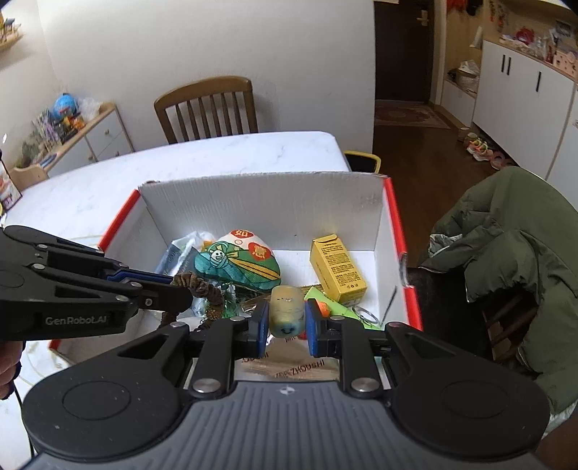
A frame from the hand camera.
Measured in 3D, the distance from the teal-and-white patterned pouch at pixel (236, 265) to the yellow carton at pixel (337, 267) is 9.9 cm.
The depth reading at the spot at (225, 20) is 84.4 cm.
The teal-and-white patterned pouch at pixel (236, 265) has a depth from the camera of 24.0 cm.
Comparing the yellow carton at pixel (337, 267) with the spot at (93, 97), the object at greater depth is the spot at (93, 97).
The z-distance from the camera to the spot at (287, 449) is 3.8 cm.
